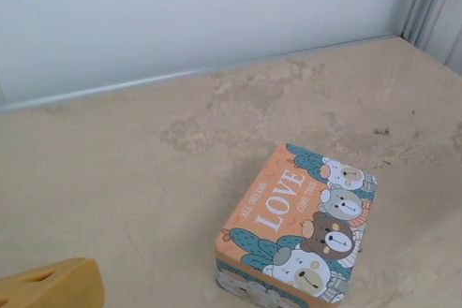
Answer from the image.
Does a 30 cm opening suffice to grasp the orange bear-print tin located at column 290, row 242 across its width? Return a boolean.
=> true
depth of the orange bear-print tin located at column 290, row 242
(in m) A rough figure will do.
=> Somewhere near 0.35 m.
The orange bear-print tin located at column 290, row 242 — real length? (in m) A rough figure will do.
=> Looks like 0.18 m.
